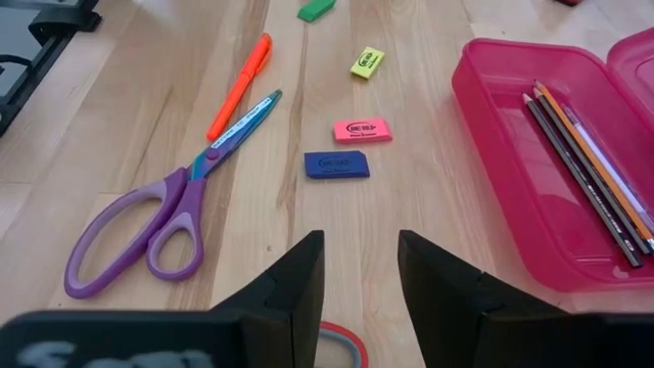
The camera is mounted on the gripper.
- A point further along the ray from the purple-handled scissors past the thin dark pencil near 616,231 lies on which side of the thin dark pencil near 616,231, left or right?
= right
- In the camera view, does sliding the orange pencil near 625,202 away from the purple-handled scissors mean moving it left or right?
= right
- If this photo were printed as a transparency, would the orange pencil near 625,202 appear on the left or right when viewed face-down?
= left
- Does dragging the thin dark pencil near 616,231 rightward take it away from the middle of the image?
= yes
